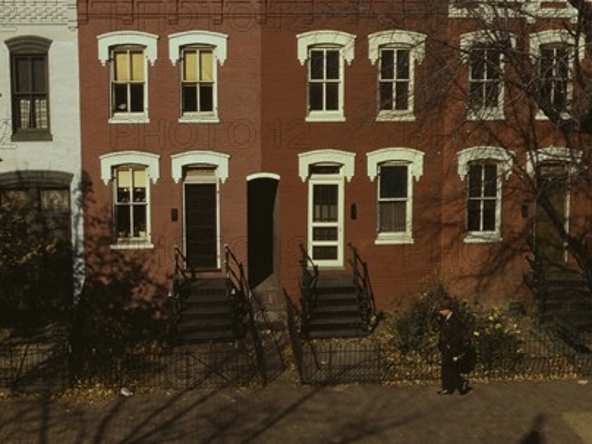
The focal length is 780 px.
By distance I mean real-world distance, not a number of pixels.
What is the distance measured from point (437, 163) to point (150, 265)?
24.1 feet

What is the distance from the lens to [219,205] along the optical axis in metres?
18.5

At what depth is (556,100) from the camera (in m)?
15.8

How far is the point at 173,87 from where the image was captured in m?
18.0

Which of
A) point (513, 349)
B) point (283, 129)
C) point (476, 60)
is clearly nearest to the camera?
point (476, 60)

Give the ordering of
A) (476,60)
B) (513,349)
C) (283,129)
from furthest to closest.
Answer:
(283,129) > (513,349) > (476,60)

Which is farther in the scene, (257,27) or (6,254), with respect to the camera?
(257,27)

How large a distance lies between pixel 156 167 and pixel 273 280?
4.43 meters

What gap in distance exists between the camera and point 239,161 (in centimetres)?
1840

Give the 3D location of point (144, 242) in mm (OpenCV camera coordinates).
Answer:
(-3618, 489, 18402)

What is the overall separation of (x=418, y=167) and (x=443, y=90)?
4057 millimetres

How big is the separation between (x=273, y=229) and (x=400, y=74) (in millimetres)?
5336

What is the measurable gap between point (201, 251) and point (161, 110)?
351 centimetres

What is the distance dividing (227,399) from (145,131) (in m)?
7.02

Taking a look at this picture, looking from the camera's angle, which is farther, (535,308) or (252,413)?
(535,308)

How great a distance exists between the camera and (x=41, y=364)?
15409mm

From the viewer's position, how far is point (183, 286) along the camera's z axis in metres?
17.8

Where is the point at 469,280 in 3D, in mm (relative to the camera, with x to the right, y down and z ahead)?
(4251, 1435, 19381)

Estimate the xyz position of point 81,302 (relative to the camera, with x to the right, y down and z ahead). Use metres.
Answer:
(-4.84, 1.82, 17.32)

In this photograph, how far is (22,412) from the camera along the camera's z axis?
527 inches

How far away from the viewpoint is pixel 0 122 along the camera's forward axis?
693 inches

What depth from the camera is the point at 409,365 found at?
1539 centimetres

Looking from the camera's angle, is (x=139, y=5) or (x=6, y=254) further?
(x=139, y=5)
